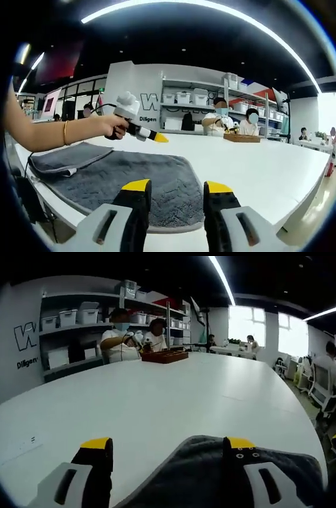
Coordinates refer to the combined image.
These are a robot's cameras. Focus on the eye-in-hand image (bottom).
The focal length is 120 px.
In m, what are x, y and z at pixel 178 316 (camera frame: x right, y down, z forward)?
(0.372, -2.354, 3.988)

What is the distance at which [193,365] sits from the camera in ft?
2.51

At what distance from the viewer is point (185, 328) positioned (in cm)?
398.4

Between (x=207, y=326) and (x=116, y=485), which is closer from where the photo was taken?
(x=116, y=485)

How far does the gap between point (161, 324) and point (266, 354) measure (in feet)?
16.64

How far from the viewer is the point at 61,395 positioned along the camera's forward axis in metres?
0.36

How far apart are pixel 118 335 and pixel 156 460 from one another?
1.36 meters

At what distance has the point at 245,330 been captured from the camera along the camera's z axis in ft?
14.18

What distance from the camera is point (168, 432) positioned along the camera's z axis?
8.89 inches

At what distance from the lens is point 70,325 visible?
1226mm

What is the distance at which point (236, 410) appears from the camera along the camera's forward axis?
289 millimetres

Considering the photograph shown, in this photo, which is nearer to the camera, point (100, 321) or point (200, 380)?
point (200, 380)

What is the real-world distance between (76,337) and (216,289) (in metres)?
4.54

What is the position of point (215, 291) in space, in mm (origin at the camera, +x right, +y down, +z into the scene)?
(1782, -3390, 3440)

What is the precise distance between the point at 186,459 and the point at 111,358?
125.6 centimetres

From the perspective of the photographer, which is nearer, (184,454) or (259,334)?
(184,454)

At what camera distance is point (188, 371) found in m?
0.65

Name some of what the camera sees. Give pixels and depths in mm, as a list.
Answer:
- wooden tray (163, 356): 826 mm
- towel (211, 484): 111 mm
